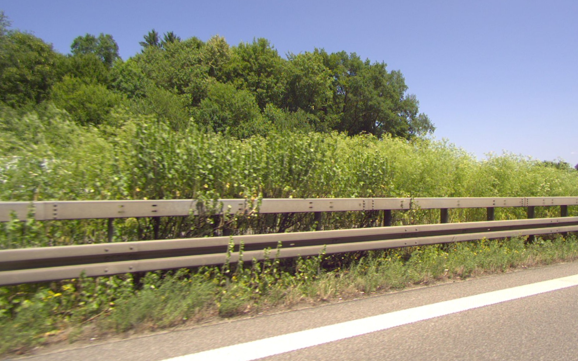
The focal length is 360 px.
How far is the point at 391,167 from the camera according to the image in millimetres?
5917

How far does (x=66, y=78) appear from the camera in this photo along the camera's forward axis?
30.4 metres

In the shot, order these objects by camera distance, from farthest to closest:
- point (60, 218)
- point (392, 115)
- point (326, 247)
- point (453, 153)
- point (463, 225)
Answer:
point (392, 115) > point (453, 153) > point (463, 225) > point (326, 247) > point (60, 218)

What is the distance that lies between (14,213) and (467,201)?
644cm

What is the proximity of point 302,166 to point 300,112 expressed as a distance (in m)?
36.1

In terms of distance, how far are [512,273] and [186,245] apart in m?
4.91

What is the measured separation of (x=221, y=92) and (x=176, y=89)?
6998 mm

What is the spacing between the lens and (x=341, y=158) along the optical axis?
19.0 ft

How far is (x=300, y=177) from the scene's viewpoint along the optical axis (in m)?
4.90

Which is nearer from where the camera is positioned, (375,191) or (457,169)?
(375,191)

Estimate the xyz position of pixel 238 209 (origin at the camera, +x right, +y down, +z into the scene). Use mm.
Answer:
(-618, 340, 4518)

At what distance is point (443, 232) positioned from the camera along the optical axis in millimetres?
5836

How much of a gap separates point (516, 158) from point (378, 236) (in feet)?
17.8

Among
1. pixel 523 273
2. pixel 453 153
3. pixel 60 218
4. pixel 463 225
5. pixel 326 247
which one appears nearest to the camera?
pixel 60 218

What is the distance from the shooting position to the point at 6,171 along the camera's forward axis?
4.91 metres

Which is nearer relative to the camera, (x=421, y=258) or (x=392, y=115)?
(x=421, y=258)

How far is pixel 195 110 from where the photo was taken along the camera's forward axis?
32.2m

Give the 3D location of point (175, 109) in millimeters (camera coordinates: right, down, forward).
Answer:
(-9154, -5559, 30058)

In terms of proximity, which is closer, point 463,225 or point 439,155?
point 463,225

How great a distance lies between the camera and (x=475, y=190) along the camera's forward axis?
301 inches

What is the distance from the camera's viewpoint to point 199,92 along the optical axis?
3736cm

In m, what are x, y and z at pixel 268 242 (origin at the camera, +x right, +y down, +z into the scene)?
(-0.26, 0.74, 4.57)

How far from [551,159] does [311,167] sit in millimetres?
7221
